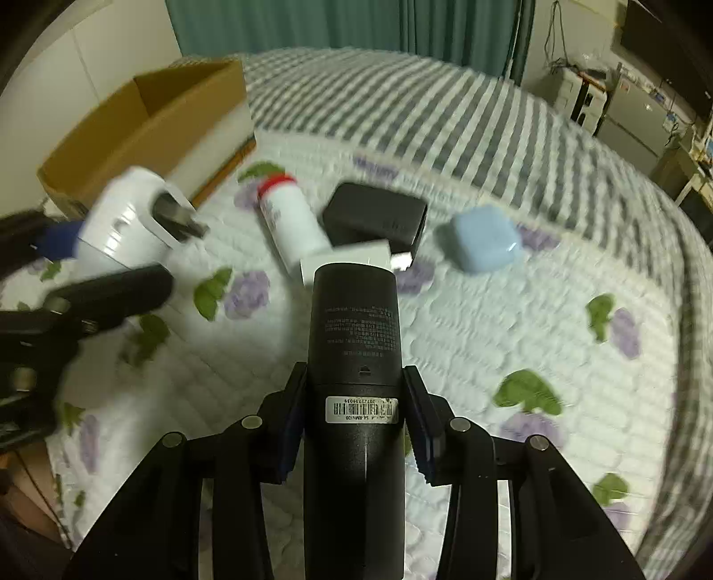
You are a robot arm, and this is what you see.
lens-to-black cylinder at [354, 321] distance: 11.0 centimeters.
point [460, 215] to the black cylinder at [354, 321] dist: 12.6 centimeters.
point [460, 215] depth from viewpoint: 18.2 centimeters.
point [164, 285] to point [217, 290] dist: 11.5 centimeters.
nearer to lens (point [425, 357] / point [217, 290]): Point [425, 357].
